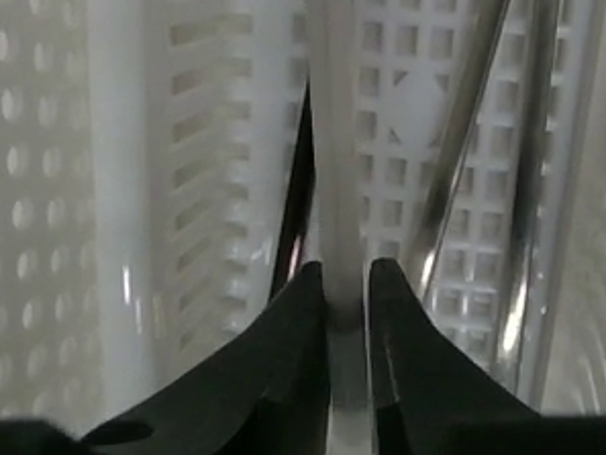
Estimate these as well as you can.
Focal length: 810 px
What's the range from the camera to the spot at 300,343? About 0.105 m.
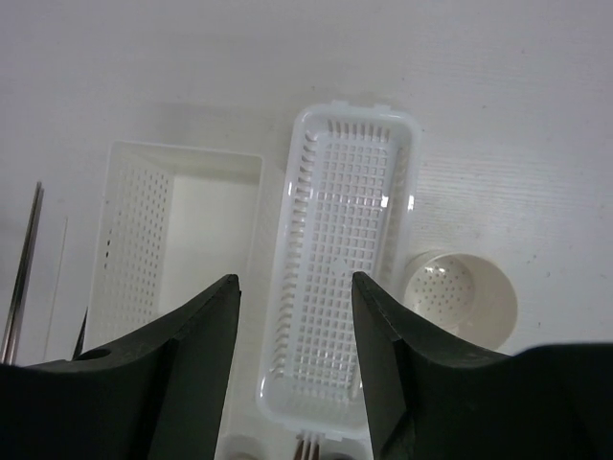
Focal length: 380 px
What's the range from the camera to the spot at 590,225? About 0.318 m.
